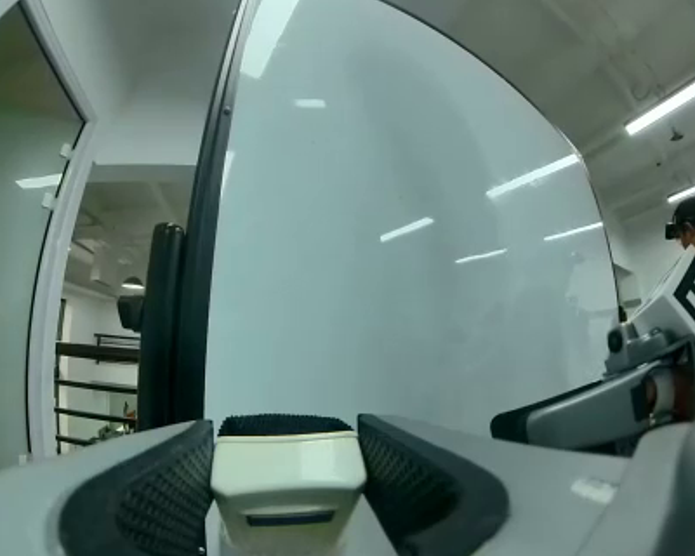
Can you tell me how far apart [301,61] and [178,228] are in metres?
0.237

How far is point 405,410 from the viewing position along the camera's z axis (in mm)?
208

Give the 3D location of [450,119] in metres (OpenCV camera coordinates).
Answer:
(0.154, -0.223, 0.350)

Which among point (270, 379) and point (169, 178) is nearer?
point (270, 379)

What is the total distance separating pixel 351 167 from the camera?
0.765ft

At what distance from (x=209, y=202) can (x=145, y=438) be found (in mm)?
154

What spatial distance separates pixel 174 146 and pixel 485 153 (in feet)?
5.568

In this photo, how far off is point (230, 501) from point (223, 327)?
0.111 metres

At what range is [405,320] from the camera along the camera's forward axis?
0.225m

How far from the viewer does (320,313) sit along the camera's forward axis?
18.7cm

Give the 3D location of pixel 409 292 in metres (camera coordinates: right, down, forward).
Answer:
(0.054, 0.012, 0.233)

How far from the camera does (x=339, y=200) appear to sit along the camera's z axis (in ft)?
0.714

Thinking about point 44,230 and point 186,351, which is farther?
point 44,230

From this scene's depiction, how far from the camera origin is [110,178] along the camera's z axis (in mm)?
1212

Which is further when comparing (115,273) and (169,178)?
(115,273)

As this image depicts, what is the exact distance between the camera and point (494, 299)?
299 mm

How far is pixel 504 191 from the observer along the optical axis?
37.3 cm
